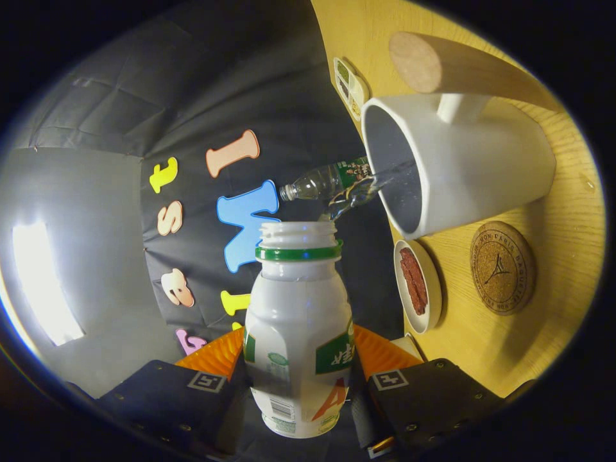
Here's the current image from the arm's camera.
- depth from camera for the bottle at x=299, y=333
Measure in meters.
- 0.08 m
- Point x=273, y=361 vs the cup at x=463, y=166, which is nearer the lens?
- The cup at x=463, y=166
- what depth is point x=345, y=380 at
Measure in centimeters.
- 8 cm
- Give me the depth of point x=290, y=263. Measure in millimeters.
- 85 mm
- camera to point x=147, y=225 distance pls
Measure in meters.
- 0.99 m
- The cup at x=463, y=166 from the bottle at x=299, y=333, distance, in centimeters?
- 10 cm
